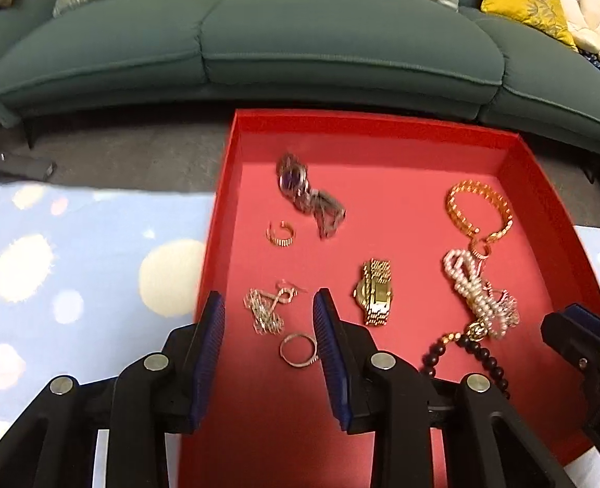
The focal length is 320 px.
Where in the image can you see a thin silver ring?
[297, 350]

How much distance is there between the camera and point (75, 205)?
0.211 m

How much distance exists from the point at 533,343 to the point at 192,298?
22.4 cm

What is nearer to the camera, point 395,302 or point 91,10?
point 395,302

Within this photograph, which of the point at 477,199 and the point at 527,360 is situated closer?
the point at 527,360

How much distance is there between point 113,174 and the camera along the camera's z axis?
0.763m

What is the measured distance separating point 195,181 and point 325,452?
72.6 cm

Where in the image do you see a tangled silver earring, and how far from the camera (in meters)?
[269,308], 0.176 meters

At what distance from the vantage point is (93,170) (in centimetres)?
77.0

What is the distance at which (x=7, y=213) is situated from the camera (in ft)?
0.664

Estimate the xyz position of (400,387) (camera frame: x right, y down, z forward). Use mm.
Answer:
(25, 35, 71)

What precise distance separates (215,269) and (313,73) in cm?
57.3

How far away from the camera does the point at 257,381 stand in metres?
0.156

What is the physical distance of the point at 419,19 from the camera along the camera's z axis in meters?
0.568

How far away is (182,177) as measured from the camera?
766 millimetres

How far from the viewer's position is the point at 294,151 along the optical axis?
9.29 inches

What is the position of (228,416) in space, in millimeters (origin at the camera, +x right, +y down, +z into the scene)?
(-34, 87, 143)

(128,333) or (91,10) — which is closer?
(128,333)

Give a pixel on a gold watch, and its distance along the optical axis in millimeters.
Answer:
(374,291), 178 millimeters

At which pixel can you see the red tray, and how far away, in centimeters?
[372, 120], 21.5 centimeters

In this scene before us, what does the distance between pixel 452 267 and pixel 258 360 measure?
5.33 inches
